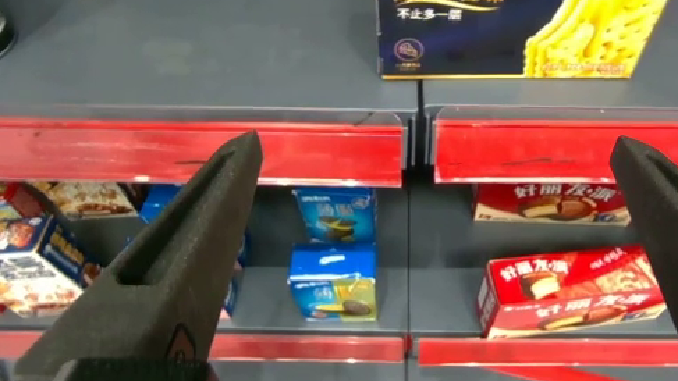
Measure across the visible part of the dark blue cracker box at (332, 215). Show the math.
Real size ≈ 9.4 cm
Endpoints: (304, 215), (375, 215)
Size in the image = 375 - 304 = 71 px
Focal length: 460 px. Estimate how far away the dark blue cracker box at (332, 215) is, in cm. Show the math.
Depth = focal length × real size / size in the image = 460 × 9.4 / 71 = 60.9 cm
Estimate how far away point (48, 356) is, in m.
0.063
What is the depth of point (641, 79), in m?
0.282
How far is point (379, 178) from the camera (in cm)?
27.7
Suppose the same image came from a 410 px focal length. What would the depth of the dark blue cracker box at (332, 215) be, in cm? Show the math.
Depth = focal length × real size / size in the image = 410 × 9.4 / 71 = 54.3 cm
